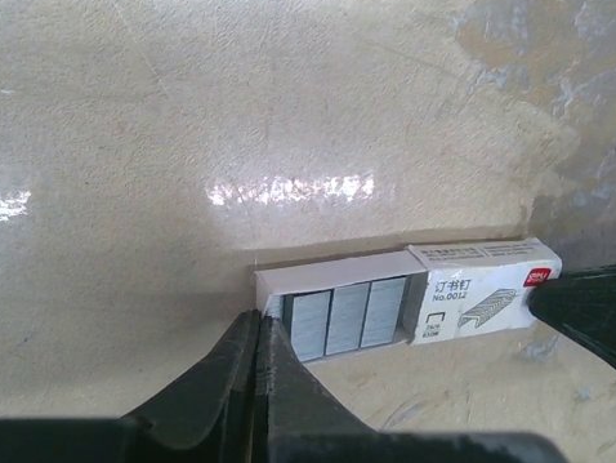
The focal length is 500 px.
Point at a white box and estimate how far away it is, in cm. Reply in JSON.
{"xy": [481, 283], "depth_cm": 16.7}
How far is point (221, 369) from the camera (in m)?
0.098
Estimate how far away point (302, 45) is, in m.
0.138
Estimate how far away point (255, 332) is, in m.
0.126
